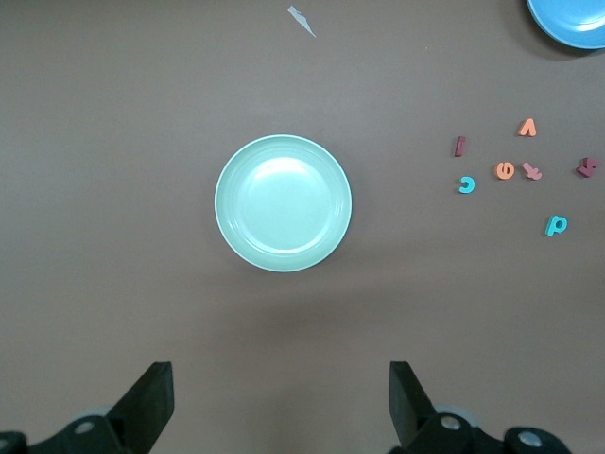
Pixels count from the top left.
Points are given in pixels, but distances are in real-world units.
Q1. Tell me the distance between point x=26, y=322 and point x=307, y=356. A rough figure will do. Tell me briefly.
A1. That's roughly 18 inches.

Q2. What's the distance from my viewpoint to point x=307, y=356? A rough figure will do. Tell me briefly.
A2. 23 inches from the camera.

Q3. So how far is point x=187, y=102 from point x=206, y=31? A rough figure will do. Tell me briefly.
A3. ~4 inches

